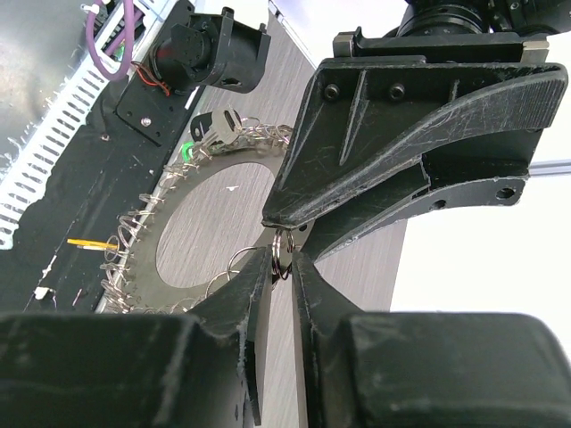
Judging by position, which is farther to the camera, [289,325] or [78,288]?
[289,325]

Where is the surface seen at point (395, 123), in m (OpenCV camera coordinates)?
(0.046, -0.038, 0.148)

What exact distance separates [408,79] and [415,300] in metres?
0.86

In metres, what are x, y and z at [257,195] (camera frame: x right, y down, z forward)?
(-0.048, -0.029, 0.568)

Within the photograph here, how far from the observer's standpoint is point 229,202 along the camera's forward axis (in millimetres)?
526

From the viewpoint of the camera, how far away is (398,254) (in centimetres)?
95.9

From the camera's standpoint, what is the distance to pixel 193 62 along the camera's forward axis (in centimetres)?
35.3

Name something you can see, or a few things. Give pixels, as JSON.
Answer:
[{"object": "keyring", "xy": [147, 250]}]

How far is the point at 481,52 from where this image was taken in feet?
0.48

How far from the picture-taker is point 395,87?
0.15m

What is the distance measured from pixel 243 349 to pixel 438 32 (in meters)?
0.19

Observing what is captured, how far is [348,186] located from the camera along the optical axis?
5.45 inches

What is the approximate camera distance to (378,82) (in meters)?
0.15

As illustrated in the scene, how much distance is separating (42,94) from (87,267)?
18.3cm

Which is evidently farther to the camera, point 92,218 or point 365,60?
point 92,218

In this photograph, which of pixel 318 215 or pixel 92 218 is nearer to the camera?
pixel 318 215

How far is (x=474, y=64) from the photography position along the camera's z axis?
138mm

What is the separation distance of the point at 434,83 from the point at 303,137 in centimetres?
5.9
